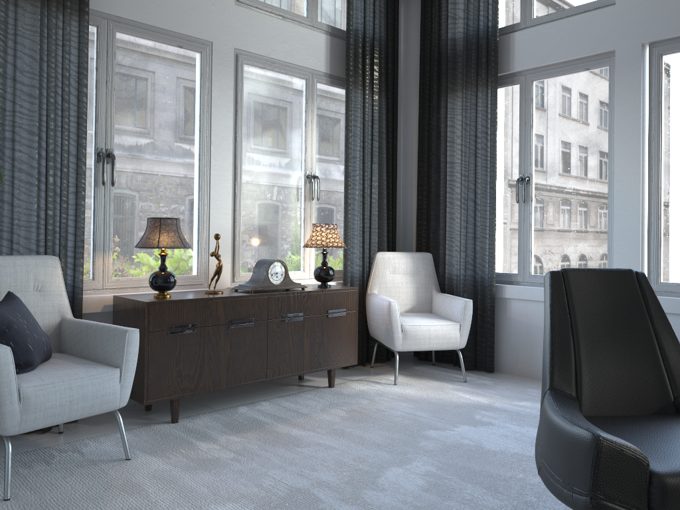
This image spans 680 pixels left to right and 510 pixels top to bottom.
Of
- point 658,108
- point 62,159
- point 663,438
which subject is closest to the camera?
point 663,438

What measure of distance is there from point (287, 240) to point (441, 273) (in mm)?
1203

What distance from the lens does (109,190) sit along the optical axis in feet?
10.2

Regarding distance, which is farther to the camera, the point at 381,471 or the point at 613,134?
the point at 613,134

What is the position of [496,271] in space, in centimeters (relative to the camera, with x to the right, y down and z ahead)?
(112, 29, 421)

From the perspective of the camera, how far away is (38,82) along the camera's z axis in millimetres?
2718

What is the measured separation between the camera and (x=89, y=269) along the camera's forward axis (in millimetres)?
3062

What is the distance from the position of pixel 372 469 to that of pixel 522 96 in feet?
9.14

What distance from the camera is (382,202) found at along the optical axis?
435 centimetres

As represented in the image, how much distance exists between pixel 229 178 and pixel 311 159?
676 mm

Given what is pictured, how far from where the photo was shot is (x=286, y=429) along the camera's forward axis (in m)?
2.80

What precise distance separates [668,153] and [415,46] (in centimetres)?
211

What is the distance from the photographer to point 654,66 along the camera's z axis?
3435 mm

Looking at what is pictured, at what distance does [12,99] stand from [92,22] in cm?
63

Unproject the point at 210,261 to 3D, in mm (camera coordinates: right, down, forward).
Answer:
(-778, 183, 3528)

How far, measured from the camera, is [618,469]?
143cm

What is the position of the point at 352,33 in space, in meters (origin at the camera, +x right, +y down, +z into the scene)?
(0.09, -1.39, 4.14)

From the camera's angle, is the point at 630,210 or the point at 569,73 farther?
the point at 569,73

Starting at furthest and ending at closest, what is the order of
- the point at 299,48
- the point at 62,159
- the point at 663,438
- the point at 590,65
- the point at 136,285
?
the point at 299,48 > the point at 590,65 > the point at 136,285 > the point at 62,159 > the point at 663,438

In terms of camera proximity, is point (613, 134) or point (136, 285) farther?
point (613, 134)

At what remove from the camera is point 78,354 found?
2.57 m

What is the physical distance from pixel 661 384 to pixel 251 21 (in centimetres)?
302

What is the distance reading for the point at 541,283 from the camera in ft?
12.9
